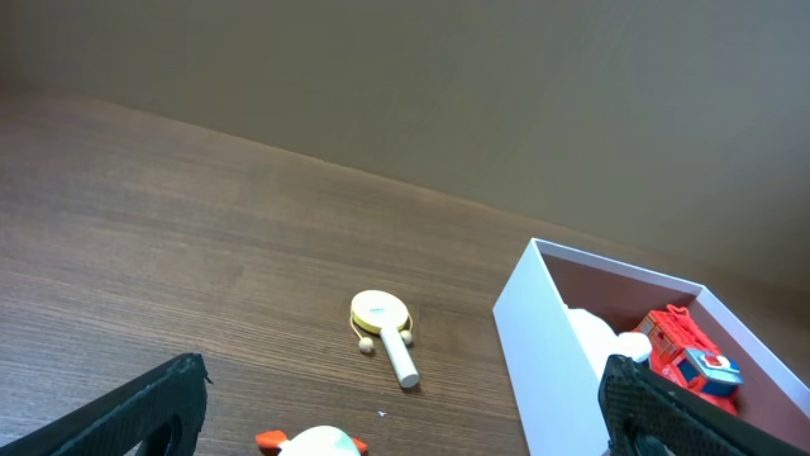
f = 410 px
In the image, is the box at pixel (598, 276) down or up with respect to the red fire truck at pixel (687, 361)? Up.
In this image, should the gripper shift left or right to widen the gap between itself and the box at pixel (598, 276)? Left.
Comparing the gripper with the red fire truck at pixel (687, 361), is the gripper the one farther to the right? Nope.
